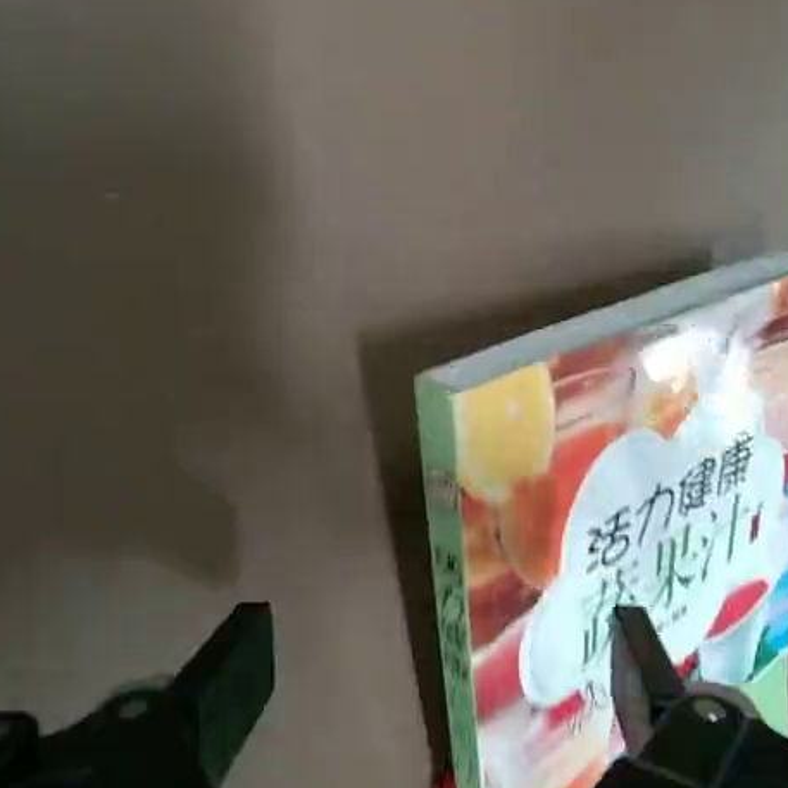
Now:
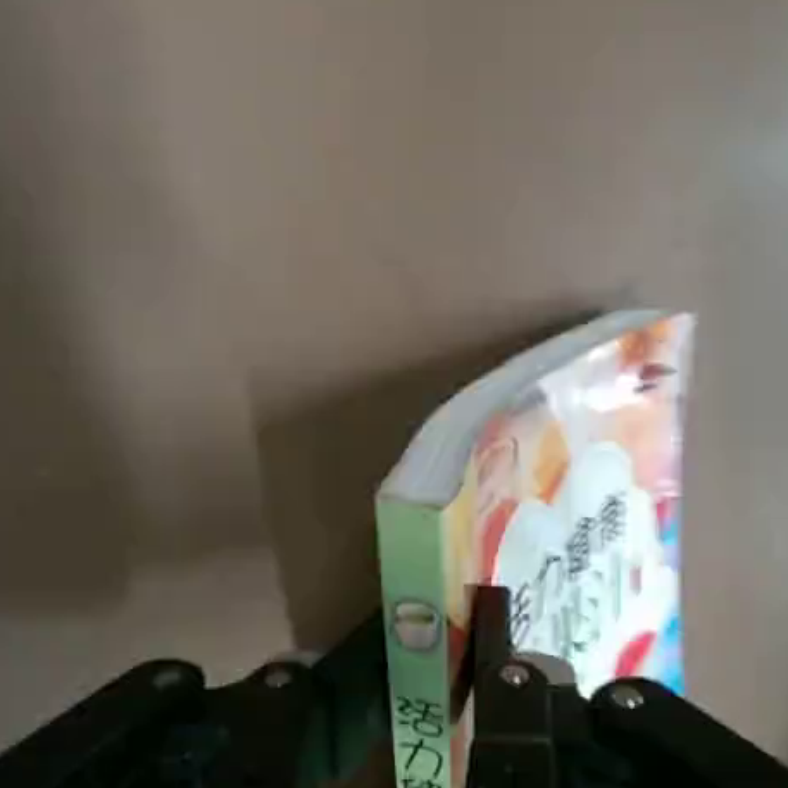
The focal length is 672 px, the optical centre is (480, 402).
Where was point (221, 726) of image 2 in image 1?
on the gripper
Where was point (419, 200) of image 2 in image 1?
[586, 107]
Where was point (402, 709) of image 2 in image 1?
moved
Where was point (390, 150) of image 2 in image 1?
[563, 56]
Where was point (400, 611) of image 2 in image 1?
moved
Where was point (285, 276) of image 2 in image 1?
[463, 169]
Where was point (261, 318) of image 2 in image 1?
[441, 206]
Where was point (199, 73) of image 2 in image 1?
out of view
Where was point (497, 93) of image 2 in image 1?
[666, 5]
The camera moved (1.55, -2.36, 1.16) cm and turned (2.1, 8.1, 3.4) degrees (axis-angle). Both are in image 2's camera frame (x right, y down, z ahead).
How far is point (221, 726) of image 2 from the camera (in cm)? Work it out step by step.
Same point in image 1: it moves with the camera, so can't triangulate
Depth by eye ~ 9.6 cm
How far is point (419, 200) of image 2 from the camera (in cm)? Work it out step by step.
Same point in image 1: (586, 107)
Lens distortion: small
With the camera's turn undone = (586, 107) rotated by (-2.1, -8.1, -3.4) degrees = (473, 136)
Disparity in y = 136 - 200 = -64 px
Pixels from centre = 136 - 402 = -266 px
Depth = (focal length * move down - pixels from centre * move ahead) / disparity = (672 * (-2.36) - (-266) * 1.16) / (-64) = (-1585.92 - (-308.56)) / (-64) = -1277.36 / (-64) = 20.0 cm
